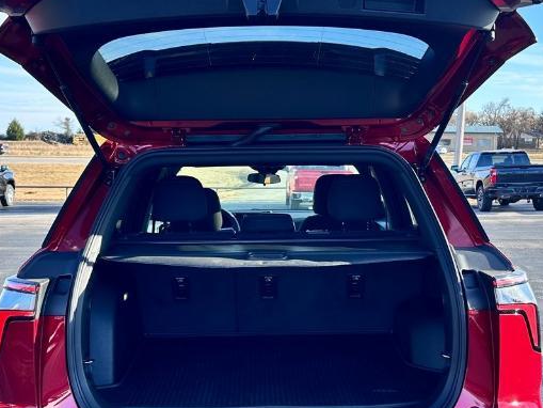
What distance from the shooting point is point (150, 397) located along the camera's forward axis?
2.90 meters

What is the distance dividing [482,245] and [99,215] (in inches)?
55.3

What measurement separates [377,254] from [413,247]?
18 cm

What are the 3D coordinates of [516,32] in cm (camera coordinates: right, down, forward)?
(88, -61, 267)

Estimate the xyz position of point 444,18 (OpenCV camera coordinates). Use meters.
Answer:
(0.56, -0.60, 2.44)

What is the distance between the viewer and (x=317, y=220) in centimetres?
420

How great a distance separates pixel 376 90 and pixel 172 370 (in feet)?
5.04

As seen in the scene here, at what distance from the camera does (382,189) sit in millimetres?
4102

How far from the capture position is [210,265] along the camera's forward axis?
2.81 m

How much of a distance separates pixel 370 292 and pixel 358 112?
1.12 metres

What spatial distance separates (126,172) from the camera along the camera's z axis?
2804 millimetres

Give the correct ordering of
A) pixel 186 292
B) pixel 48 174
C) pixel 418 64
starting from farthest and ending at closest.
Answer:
pixel 48 174, pixel 186 292, pixel 418 64

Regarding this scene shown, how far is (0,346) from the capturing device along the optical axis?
7.95 ft

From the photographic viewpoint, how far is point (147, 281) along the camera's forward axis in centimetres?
384

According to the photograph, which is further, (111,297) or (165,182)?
(165,182)

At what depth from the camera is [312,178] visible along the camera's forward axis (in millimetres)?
5662

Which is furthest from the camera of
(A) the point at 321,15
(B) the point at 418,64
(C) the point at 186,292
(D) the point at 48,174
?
(D) the point at 48,174

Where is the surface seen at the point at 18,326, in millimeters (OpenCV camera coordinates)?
(-825, 399, 2413)

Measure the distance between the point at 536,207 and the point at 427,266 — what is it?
19727mm

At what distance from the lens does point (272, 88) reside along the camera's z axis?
3158 millimetres

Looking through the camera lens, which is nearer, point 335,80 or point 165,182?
point 335,80

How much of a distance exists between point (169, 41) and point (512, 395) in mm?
1742

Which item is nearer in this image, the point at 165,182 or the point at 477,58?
the point at 477,58
